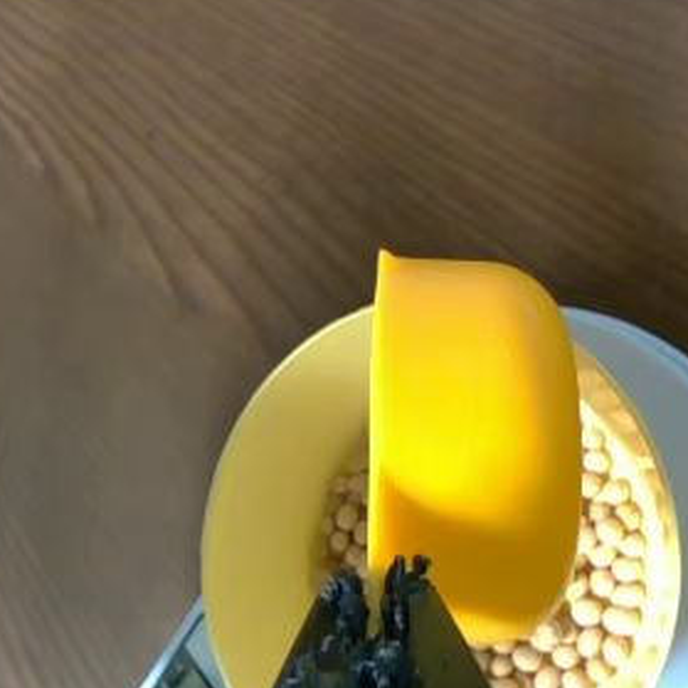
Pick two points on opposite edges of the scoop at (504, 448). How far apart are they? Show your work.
Actual size: about 3.1 cm
Opposite edges: (371, 446), (579, 450)
Size in pixels = sqrt((579 - 371)^2 + (450 - 446)^2) = 208 px
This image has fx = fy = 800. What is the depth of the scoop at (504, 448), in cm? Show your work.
Depth = focal length * actual size / size in pixels = 800 * 3.1 / 208 = 11.9 cm
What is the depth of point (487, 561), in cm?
11.0
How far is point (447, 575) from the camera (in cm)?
10.9
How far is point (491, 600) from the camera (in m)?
0.11
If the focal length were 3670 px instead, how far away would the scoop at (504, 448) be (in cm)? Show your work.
Depth = focal length * actual size / size in pixels = 3670 * 3.1 / 208 = 54.7 cm
